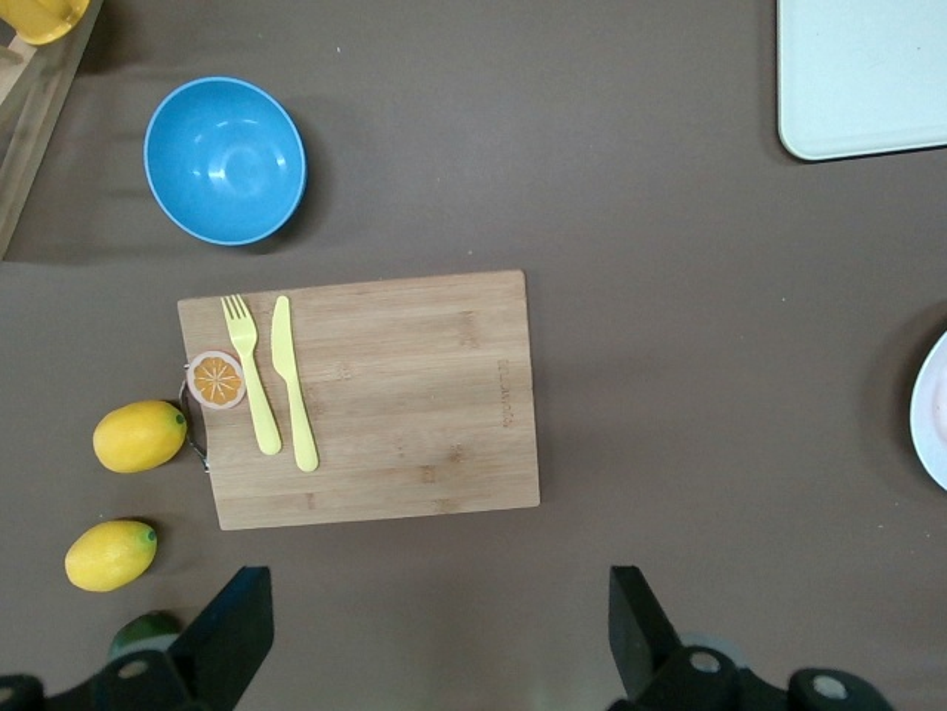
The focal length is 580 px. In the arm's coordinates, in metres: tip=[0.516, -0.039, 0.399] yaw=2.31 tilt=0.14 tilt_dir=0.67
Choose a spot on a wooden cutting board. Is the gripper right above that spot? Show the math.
Wooden cutting board: pixel (416, 371)
Where the gripper would land: (471, 333)
Gap right in the image ≈ -0.054 m
Gap up in the image ≈ -0.036 m
Image right, in the arm's axes = (cos(yaw), sin(yaw)) = (cos(2.31), sin(2.31)) = (-0.674, 0.739)
Image up, in the arm's axes = (-sin(yaw), cos(yaw)) = (-0.739, -0.674)
Move = gap right × image right + gap up × image up = -0.054 × (-0.674, 0.739) + (-0.036) × (-0.739, -0.674) = (0.063, -0.016) m
Target = tip + move = (0.516, -0.039) + (0.063, -0.016) = (0.579, -0.055) m
Distance to move = √(0.063² + (-0.016)²) = 0.065 m
Lined up (within 0.02 m)? 0.065 ≥ 0.02, so no
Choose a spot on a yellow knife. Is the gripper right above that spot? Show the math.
Yellow knife: pixel (284, 356)
Where the gripper would land: (471, 333)
Gap right in the image ≈ -0.180 m
Gap up in the image ≈ -0.019 m
Image right, in the arm's axes = (cos(yaw), sin(yaw)) = (cos(2.31), sin(2.31)) = (-0.674, 0.739)
Image up, in the arm's axes = (-sin(yaw), cos(yaw)) = (-0.739, -0.674)
Move = gap right × image right + gap up × image up = -0.180 × (-0.674, 0.739) + (-0.019) × (-0.739, -0.674) = (0.135, -0.120) m
Target = tip + move = (0.516, -0.039) + (0.135, -0.120) = (0.651, -0.159) m
Distance to move = √(0.135² + (-0.120)²) = 0.181 m
Lined up (within 0.02 m)? 0.181 ≥ 0.02, so no
